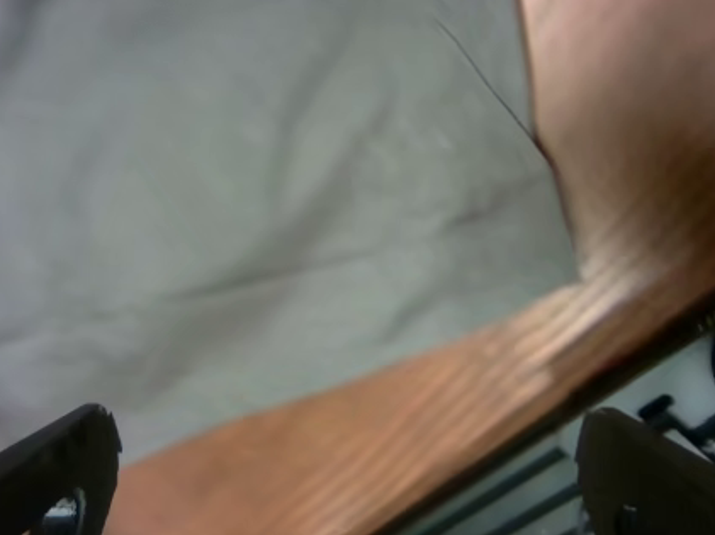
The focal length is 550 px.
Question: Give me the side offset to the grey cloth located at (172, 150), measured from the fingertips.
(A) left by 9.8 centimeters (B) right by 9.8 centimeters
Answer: A

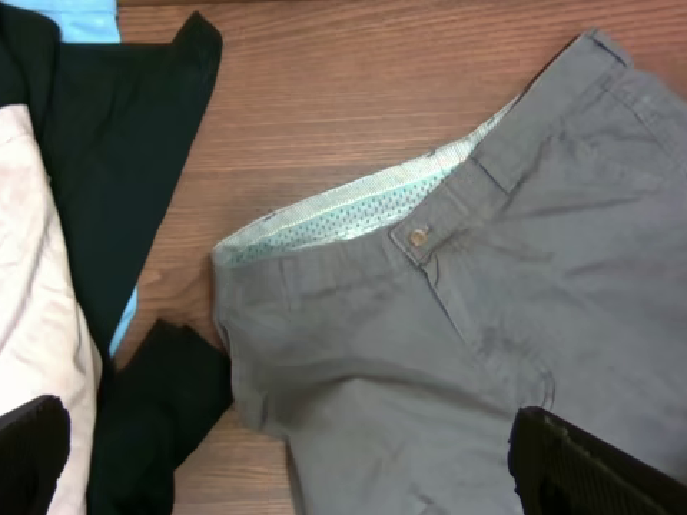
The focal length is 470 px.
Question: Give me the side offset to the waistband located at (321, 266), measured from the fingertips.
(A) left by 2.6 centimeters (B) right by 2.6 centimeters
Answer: B

